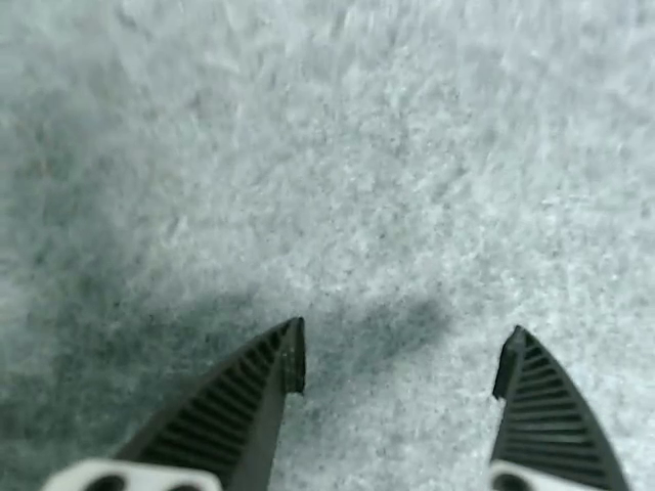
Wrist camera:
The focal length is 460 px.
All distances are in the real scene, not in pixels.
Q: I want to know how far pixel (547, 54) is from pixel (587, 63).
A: 1.5 cm
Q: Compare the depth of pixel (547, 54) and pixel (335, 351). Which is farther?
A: Pixel (547, 54)
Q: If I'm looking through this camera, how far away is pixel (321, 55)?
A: 15.8 cm
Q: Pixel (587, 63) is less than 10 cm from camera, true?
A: No
